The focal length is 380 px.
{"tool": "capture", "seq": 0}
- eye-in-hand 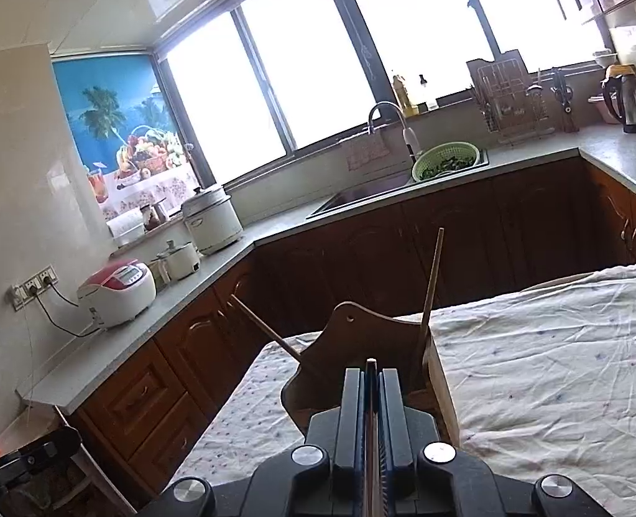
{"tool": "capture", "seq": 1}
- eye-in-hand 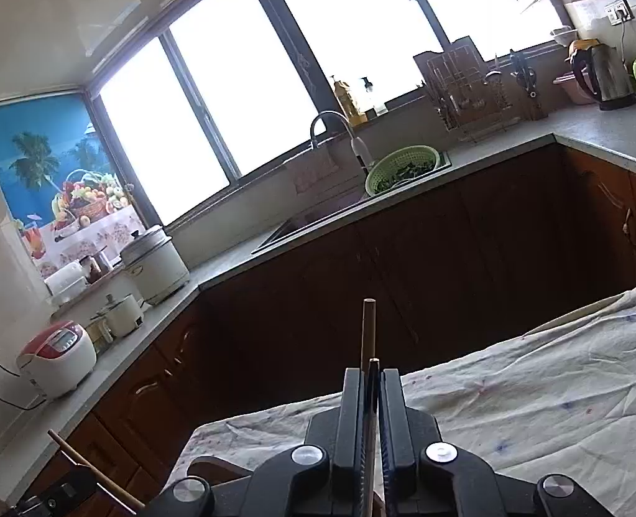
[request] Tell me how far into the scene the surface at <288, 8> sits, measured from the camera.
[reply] About 5.6 ft
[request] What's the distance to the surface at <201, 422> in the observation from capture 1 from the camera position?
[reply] About 4.2 ft
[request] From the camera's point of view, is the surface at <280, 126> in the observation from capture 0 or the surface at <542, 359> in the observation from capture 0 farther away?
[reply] The surface at <280, 126> in the observation from capture 0
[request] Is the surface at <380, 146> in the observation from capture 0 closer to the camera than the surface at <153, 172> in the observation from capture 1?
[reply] Yes
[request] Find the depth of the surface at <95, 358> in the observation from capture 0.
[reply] About 3.6 ft
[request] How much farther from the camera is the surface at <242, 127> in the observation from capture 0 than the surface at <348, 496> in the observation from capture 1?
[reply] 7.7 ft
